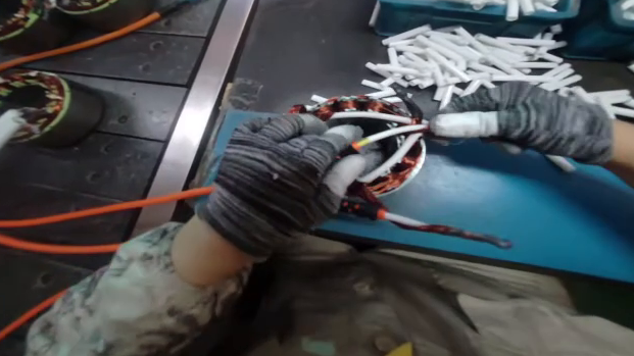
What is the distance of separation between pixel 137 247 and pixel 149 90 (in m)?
0.299

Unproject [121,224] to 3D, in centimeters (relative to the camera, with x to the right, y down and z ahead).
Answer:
(-24.4, 7.1, 43.3)

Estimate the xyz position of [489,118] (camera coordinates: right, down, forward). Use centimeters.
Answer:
(12.5, -5.7, 22.7)

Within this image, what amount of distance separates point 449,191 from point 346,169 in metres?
0.185

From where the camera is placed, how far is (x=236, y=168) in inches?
8.62

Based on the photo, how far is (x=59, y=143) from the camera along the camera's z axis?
1.432ft

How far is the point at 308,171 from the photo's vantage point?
0.207 m

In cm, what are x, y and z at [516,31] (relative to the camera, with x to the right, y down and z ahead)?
(22.0, -20.7, 30.9)

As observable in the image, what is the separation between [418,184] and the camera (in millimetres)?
377

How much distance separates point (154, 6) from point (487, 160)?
21.21 inches

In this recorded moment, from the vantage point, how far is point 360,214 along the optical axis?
0.788 ft

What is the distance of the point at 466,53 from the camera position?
32.5 centimetres

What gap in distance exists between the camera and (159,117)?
41.9cm

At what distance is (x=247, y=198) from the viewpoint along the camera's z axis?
21.2cm

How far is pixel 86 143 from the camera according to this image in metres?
0.435
